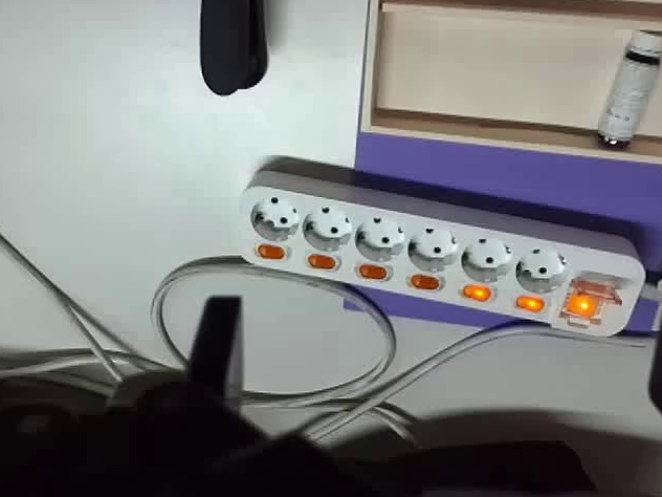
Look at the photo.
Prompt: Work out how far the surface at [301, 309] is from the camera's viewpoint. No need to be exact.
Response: 27 in.

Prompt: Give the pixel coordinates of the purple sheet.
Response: [535, 178]

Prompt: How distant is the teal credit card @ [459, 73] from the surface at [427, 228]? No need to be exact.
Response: This photo doesn't show any teal credit card.

